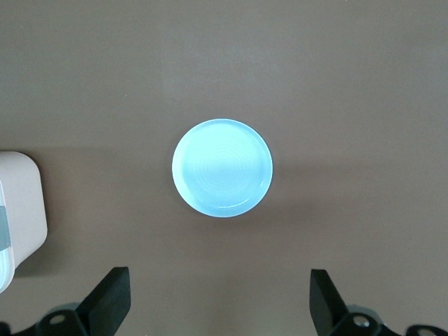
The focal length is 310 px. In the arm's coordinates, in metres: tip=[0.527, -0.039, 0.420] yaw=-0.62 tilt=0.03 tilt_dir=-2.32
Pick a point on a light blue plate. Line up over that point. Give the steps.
Light blue plate: pixel (222, 165)
Where the gripper would land: (236, 163)
Gap right in the image ≈ -0.026 m
Gap up in the image ≈ -0.003 m
Image right, in the arm's axes = (cos(yaw), sin(yaw)) = (cos(-0.62), sin(-0.62)) = (0.814, -0.581)
Image up, in the arm's axes = (-sin(yaw), cos(yaw)) = (0.581, 0.814)
Move = gap right × image right + gap up × image up = -0.026 × (0.814, -0.581) + (-0.003) × (0.581, 0.814) = (-0.023, 0.013) m
Target = tip + move = (0.527, -0.039) + (-0.023, 0.013) = (0.504, -0.026) m
Length of the move = √((-0.023)² + 0.013²) = 0.026 m
Lined up to begin with (within 0.02 m)? 0.026 ≥ 0.02, so no
